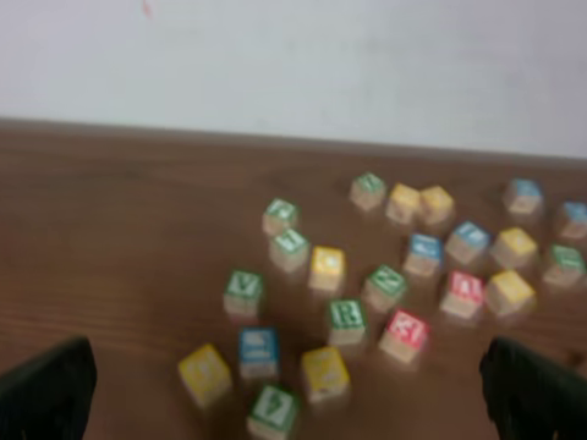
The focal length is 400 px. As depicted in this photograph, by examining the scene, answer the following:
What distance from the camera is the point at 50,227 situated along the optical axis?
17.18 inches

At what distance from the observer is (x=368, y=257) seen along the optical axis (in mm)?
444

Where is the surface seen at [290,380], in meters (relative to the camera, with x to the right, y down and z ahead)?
(-0.003, 0.138, 0.340)

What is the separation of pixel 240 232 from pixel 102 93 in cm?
29.8

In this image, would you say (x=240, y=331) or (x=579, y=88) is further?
(x=579, y=88)

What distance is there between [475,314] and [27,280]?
0.45 meters

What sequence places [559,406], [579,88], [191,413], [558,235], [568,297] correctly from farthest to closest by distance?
[579,88] > [558,235] > [568,297] > [191,413] > [559,406]

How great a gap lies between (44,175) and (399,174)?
0.47 m

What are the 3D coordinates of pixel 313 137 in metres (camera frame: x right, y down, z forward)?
(0.030, -0.123, 0.595)

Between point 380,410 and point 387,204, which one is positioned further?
point 387,204

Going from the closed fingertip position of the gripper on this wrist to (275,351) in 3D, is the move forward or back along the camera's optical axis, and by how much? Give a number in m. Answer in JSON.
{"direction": "forward", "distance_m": 0.230}

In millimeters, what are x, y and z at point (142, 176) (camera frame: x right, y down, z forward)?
(-195, -56, 507)

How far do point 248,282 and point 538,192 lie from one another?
381 millimetres

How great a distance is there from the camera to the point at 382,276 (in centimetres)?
38.7

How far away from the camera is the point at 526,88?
535 mm

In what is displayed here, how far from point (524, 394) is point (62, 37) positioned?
23.65 inches

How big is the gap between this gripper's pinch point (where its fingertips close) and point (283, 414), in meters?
0.23

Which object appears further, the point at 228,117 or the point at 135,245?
the point at 228,117

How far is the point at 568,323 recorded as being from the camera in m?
0.40

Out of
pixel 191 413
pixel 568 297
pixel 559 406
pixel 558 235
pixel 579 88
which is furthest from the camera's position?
pixel 579 88

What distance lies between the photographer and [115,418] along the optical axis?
30.6 centimetres

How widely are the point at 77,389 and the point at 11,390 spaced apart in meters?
0.02

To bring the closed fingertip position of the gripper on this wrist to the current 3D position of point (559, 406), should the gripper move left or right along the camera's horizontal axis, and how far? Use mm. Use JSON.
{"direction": "right", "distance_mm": 50}

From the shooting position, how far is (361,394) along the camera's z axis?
33.6 cm

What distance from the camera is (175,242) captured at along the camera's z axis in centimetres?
43.6

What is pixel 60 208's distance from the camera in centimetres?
45.8

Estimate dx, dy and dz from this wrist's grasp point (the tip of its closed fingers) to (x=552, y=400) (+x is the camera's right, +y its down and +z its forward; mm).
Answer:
(50, -1, -22)
